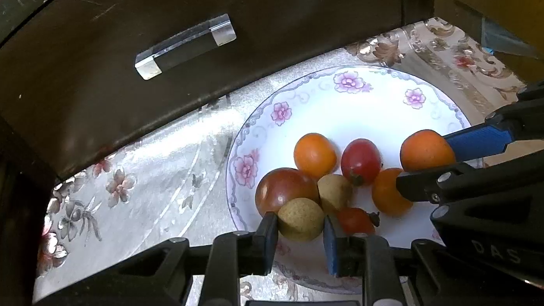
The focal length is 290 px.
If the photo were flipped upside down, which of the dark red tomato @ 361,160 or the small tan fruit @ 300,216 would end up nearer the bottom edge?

the dark red tomato

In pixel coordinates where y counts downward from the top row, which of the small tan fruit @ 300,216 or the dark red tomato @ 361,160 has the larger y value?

the small tan fruit

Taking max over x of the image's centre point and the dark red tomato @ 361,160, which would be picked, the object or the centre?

the object

